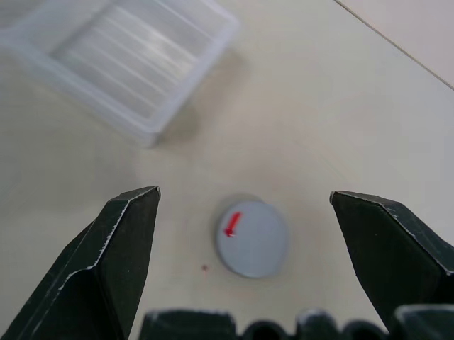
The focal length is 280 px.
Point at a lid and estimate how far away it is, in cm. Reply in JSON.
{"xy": [252, 237], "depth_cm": 17.2}
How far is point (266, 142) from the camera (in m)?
0.200
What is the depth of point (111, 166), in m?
0.162
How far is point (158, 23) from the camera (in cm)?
20.4
